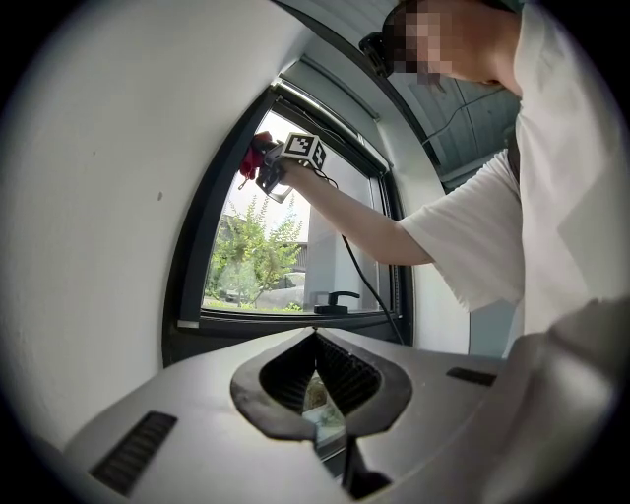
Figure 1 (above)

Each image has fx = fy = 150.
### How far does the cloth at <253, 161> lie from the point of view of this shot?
324 mm

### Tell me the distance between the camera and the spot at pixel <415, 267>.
585 mm

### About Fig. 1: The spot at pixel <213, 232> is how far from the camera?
218 mm

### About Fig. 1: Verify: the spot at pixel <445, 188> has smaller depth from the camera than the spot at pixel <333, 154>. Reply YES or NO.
NO

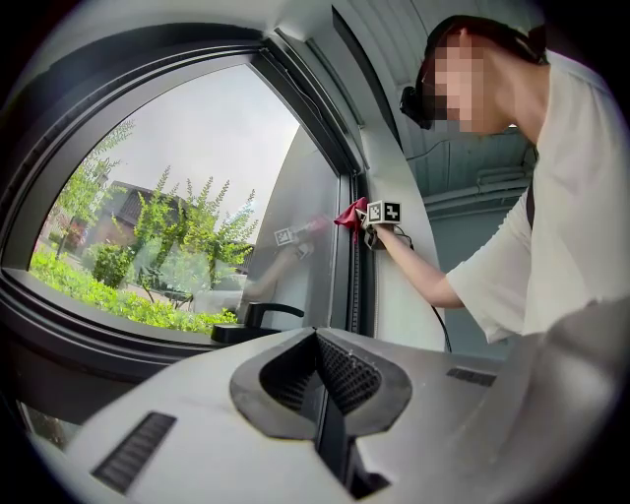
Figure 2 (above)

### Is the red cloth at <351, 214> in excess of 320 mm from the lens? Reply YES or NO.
YES

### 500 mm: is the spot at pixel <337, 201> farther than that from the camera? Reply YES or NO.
YES

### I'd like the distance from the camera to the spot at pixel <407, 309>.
415 mm

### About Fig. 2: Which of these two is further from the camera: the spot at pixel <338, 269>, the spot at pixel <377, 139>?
The spot at pixel <377, 139>

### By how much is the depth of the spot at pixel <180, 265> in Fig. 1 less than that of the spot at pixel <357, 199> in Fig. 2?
447 mm

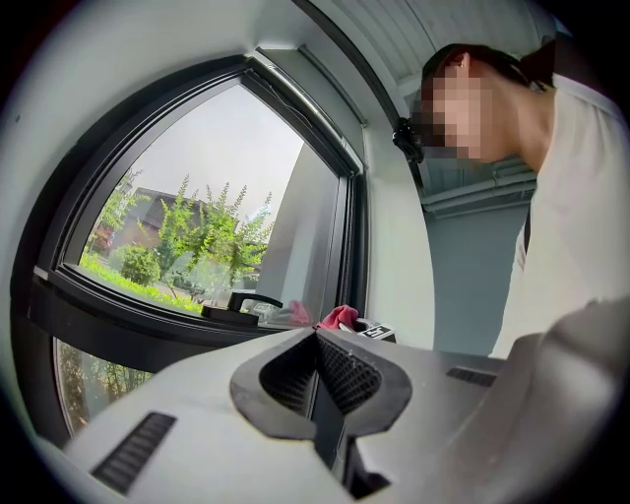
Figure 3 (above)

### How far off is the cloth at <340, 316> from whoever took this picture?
432 mm

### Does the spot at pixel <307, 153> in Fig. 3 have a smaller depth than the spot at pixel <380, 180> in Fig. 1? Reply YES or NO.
YES

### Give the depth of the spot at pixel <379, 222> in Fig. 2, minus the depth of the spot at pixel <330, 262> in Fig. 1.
-118 mm

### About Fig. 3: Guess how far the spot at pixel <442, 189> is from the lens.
1478 mm

